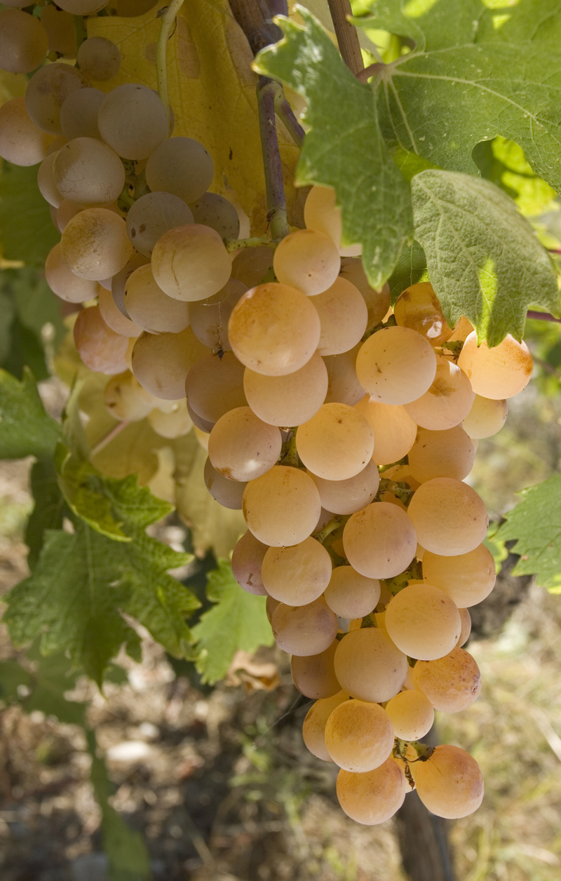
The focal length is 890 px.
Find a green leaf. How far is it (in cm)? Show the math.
Location: (344, 144)
Endpoints: (286, 19), (395, 265)
Apparent size = √((395 - 286)² + (265 - 19)²) = 269 px
True size ≈ 5.3 cm
Distance from the camera = focal length × true size / apparent size = 890 × 5.3 / 269 = 17.5 cm
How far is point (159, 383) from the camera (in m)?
0.217
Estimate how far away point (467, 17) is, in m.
0.190
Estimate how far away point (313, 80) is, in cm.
17.0
